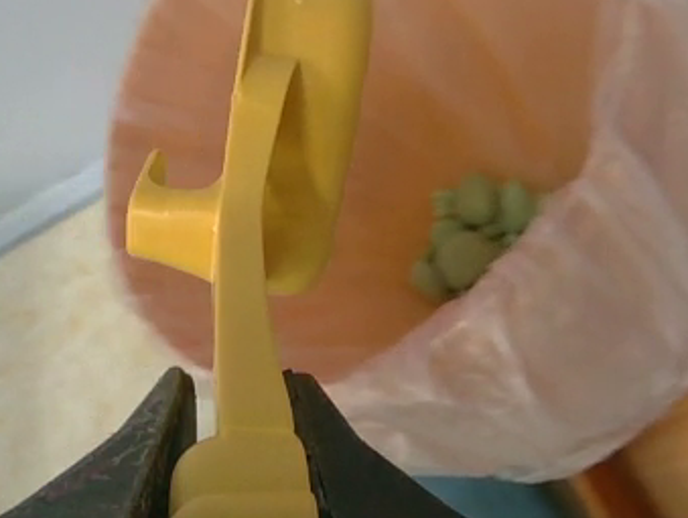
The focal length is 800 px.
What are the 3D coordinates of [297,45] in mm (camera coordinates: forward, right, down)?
(179, -11, -48)

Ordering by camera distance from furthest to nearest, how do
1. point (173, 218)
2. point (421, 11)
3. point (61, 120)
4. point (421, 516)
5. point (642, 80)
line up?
1. point (61, 120)
2. point (421, 11)
3. point (642, 80)
4. point (173, 218)
5. point (421, 516)

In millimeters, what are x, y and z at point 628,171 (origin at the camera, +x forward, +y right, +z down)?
(221, 76, -23)

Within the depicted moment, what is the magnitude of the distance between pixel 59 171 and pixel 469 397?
645 millimetres

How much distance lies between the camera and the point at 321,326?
1.235ft

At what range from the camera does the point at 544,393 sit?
0.228 m

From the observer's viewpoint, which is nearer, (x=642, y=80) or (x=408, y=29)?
(x=642, y=80)

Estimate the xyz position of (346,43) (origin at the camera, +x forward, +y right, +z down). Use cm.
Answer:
(18.3, 0.0, -4.9)

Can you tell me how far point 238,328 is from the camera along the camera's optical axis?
0.399 ft

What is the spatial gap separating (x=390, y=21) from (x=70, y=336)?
0.490 metres

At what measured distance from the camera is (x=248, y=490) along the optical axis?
88mm

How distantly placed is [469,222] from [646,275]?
25.3cm

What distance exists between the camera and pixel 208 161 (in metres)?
0.388

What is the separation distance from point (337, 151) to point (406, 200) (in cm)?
29.5

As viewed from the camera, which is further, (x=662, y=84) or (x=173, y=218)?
(x=662, y=84)

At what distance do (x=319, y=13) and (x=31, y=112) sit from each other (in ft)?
1.872

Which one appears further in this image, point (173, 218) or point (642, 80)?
point (642, 80)

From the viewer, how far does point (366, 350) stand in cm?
35.8

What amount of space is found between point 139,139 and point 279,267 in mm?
207

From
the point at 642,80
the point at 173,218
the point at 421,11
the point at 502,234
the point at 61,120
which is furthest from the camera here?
the point at 61,120

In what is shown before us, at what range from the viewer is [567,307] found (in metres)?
0.223

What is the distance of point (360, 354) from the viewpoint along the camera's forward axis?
350 mm

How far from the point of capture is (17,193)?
0.803 metres
